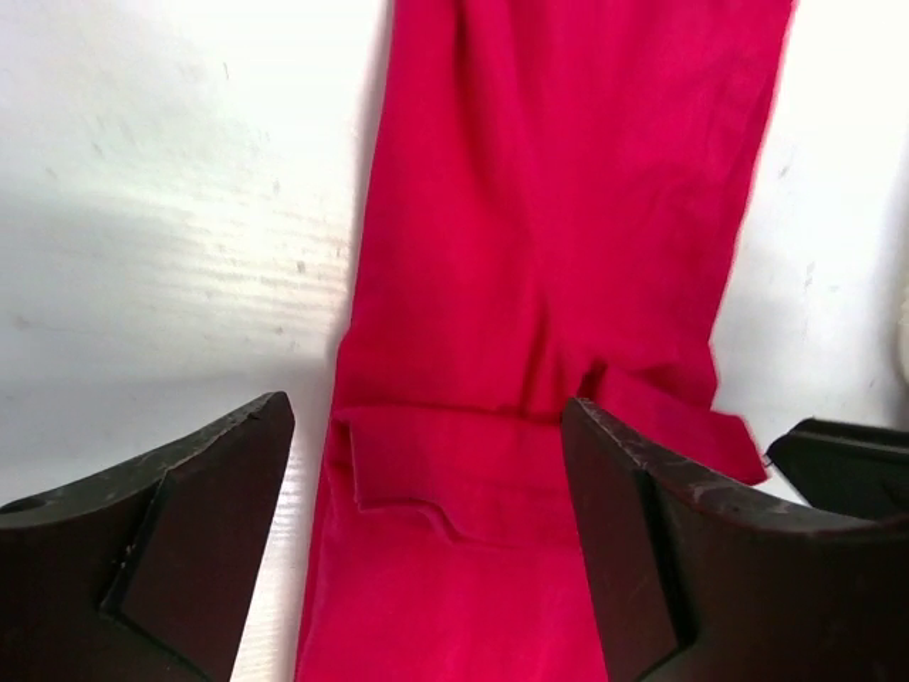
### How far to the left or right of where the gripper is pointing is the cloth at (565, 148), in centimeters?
It's 6 centimeters to the right.

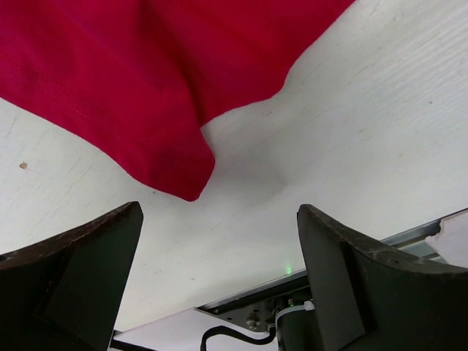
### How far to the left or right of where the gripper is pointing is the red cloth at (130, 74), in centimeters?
It's 4 centimeters to the left.

